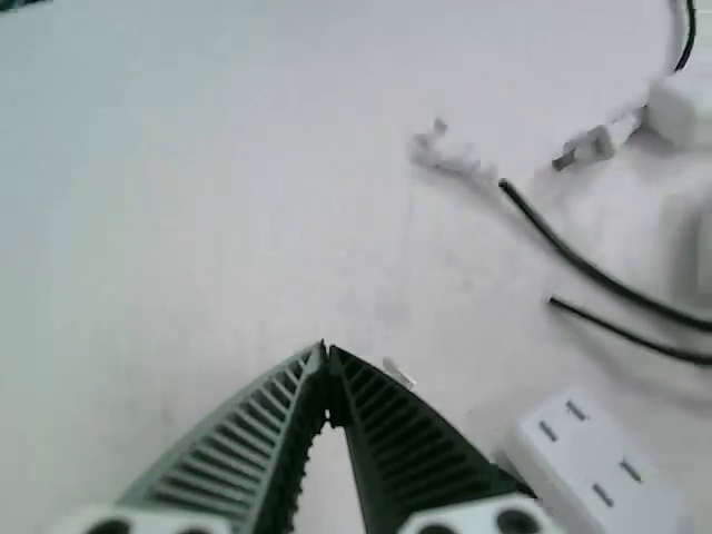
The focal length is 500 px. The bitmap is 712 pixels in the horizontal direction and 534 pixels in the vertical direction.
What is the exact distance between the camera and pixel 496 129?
211 millimetres

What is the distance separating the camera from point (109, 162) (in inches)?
9.84

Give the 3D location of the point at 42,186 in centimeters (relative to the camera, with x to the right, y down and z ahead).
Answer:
(-15.0, -3.7, 25.4)

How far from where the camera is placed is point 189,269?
8.46 inches

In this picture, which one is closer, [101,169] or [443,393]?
[443,393]

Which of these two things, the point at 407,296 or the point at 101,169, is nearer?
the point at 407,296

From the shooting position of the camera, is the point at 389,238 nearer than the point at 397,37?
Yes

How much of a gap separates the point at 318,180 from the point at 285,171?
0.017 m

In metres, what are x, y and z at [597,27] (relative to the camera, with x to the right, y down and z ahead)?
(0.111, -0.103, 0.222)

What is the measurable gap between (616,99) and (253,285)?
16.6 centimetres

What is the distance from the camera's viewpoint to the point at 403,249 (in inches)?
7.82

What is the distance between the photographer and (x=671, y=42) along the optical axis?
8.36 inches

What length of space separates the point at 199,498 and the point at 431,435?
0.041m

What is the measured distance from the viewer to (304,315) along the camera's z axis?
0.195 meters

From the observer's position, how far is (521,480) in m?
0.157

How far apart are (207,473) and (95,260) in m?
0.173

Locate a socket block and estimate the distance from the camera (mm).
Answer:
(590,467), 139 mm

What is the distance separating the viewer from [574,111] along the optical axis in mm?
207
